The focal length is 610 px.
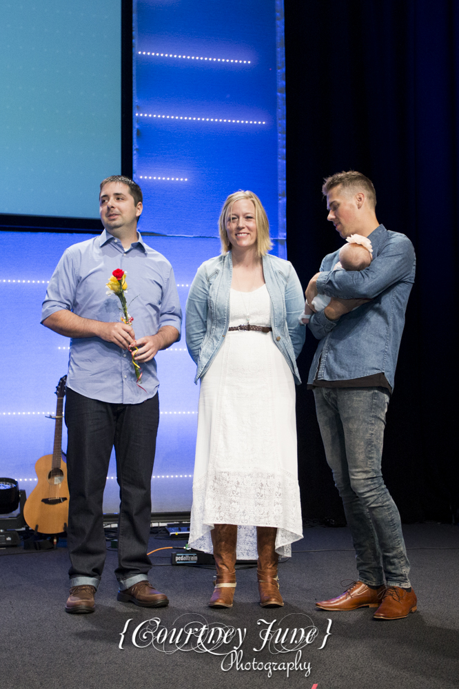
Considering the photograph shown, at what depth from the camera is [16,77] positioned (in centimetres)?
401

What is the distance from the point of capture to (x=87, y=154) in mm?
4098

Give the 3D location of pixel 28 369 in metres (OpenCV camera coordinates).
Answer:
(-1.33, 0.17, 4.02)

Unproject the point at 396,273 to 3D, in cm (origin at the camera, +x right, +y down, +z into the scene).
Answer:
(62, -27, 226)

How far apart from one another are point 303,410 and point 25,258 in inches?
84.9

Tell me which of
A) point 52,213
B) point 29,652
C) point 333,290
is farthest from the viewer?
point 52,213

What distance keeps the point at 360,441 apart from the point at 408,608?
63 cm

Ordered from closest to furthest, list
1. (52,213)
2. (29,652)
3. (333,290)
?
1. (29,652)
2. (333,290)
3. (52,213)

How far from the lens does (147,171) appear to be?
4.25m

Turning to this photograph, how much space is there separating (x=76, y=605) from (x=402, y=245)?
1816mm

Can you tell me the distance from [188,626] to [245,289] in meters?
1.31

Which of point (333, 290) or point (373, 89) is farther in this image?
point (373, 89)

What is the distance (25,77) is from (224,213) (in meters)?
2.29

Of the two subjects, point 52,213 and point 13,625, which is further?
point 52,213

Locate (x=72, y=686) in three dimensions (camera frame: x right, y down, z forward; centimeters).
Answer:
(-43, 93, 165)

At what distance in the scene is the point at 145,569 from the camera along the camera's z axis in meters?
2.45

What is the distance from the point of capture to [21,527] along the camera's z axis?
361 cm

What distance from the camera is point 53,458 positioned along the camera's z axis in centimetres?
368

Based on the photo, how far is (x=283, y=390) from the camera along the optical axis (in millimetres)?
2463

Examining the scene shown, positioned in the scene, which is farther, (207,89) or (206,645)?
(207,89)

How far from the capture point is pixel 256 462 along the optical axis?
2.39 m

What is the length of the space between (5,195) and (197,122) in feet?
4.74

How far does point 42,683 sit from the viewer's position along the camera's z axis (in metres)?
1.68
